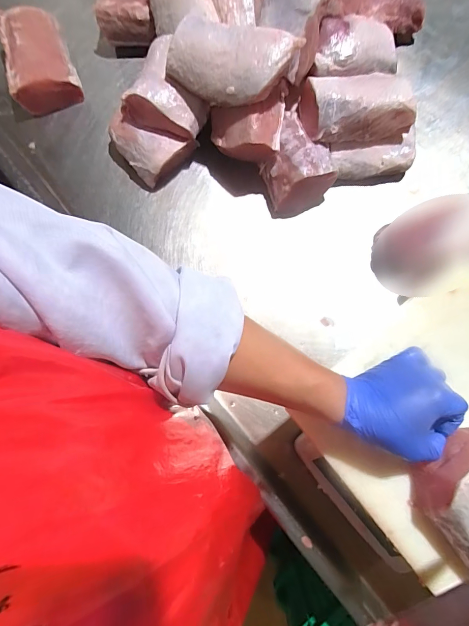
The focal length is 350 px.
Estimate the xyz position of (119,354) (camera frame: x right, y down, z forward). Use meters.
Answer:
(-0.091, 0.033, 0.282)

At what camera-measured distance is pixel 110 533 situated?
0.635 ft

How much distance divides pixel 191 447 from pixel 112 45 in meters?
0.781

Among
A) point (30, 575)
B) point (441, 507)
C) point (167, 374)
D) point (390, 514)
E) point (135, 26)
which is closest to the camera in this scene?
point (30, 575)

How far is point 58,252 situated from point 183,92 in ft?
1.639

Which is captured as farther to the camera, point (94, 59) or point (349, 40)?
point (94, 59)

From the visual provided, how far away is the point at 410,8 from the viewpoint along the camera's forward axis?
2.392 ft

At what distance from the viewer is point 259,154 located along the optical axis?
2.039ft

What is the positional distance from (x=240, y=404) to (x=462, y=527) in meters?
0.335

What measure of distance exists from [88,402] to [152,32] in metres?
0.756

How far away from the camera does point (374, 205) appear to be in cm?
66.7

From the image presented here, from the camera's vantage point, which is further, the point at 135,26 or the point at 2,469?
the point at 135,26

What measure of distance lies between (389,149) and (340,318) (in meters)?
0.321

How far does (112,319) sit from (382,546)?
481mm

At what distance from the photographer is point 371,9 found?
0.736 meters

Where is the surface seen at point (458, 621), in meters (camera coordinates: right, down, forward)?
(0.165, 0.228, 0.245)

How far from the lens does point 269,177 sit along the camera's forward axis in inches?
25.08

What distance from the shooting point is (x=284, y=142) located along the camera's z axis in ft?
2.014

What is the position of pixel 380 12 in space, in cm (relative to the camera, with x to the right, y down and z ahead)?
(30.4, -62.0, 73.5)

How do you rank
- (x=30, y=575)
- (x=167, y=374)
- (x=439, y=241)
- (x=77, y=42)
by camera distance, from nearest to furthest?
(x=30, y=575) → (x=167, y=374) → (x=439, y=241) → (x=77, y=42)

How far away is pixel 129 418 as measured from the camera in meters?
0.261

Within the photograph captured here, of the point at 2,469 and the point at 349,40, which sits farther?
the point at 349,40

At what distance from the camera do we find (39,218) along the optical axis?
9.38 inches
